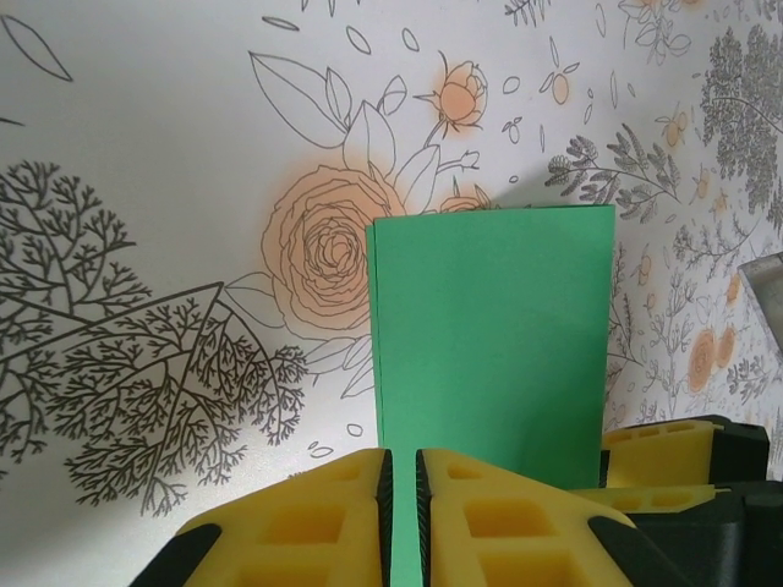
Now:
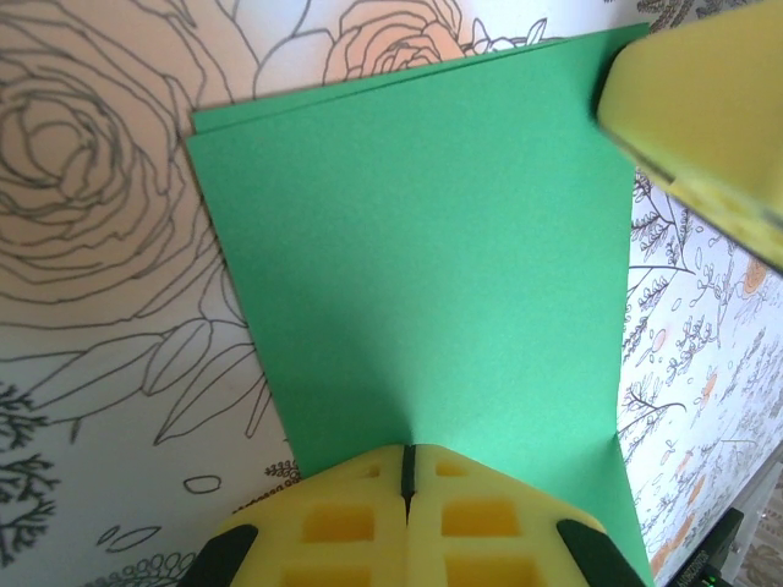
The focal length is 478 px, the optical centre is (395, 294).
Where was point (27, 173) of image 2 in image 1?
[329, 260]
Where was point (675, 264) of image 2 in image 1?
[626, 354]
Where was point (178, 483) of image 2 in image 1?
[344, 425]
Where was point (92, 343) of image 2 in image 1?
[331, 337]
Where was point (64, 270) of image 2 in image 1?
[330, 302]
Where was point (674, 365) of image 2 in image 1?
hidden
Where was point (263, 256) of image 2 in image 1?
[399, 308]
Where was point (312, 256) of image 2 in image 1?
[419, 311]
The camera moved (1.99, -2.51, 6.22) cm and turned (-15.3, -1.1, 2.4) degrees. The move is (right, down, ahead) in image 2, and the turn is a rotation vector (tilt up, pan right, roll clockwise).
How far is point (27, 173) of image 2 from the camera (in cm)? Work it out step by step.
In image 1: (329, 260)
Lens distortion: small
With the camera's turn undone = (329, 260) rotated by (15.3, 1.1, -2.4) degrees = (331, 129)
Disparity in x = 331 − 27 = 304 px
Pixels from centre = 331 − 395 = -64 px
Depth = (focal length × move right − pixels from centre × move ahead) ÷ disparity = (478 × 1.99 − (-64) × 6.22) ÷ 304 = (951.22 − (-398.08)) ÷ 304 = 1349.3 ÷ 304 = 4.4 cm
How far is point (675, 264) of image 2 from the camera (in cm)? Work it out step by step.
In image 1: (626, 354)
Lens distortion: small
With the camera's turn undone = (626, 354) rotated by (15.3, 1.1, -2.4) degrees = (638, 215)
Disparity in y = 215 − 264 = -49 px
Pixels from centre = 215 − 294 = -79 px
Depth = (focal length × move down − pixels from centre × move ahead) ÷ disparity = (478 × (-2.51) − (-79) × 6.22) ÷ (-49) = (-1199.78 − (-491.38)) ÷ (-49) = -708.4 ÷ (-49) = 14.5 cm
